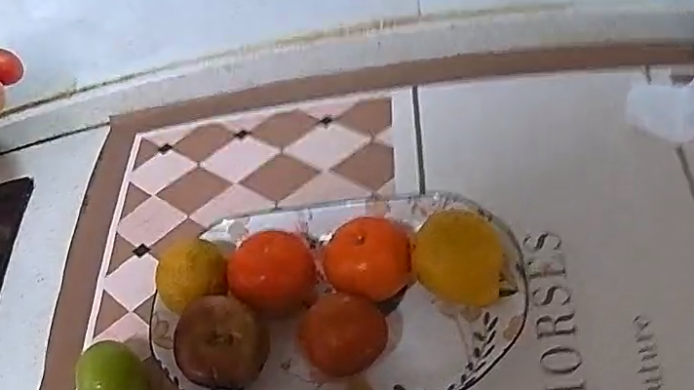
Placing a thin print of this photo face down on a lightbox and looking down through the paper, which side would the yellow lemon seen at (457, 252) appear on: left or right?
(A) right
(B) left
(B) left
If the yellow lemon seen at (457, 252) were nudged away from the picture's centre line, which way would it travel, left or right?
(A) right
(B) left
(A) right
